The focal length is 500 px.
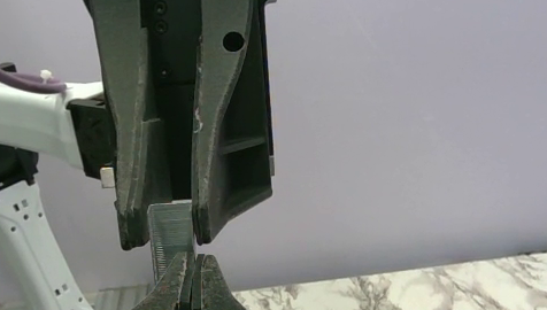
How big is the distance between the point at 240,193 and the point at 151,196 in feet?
0.157

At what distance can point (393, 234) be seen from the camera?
2.967 feet

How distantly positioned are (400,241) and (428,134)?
0.200m

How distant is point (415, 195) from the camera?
88.2 cm

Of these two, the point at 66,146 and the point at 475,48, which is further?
the point at 475,48

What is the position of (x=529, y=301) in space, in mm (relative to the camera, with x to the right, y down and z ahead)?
(387, 225, 785)

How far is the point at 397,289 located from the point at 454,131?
0.274m

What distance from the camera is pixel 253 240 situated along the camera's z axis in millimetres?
868

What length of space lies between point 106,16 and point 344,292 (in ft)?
2.366

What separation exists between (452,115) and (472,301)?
29.5cm

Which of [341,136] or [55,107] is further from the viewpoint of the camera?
[341,136]

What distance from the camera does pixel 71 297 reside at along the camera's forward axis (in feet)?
1.752

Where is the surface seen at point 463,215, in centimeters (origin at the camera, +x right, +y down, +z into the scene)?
(33.2, 10.8, 91.1)

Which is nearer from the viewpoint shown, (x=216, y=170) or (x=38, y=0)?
(x=216, y=170)

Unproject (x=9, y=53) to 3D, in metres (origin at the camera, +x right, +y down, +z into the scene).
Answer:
(-0.377, -0.146, 0.689)

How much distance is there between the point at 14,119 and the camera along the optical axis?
1.310 feet

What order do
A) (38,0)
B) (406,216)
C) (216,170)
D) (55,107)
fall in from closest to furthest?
(216,170)
(55,107)
(38,0)
(406,216)

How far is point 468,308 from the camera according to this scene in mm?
780

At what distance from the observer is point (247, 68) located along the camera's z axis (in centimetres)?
20.8

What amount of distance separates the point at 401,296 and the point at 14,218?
0.596 meters

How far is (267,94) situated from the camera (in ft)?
0.703

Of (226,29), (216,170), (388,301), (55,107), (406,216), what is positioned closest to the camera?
(216,170)

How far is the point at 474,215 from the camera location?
91.4 centimetres
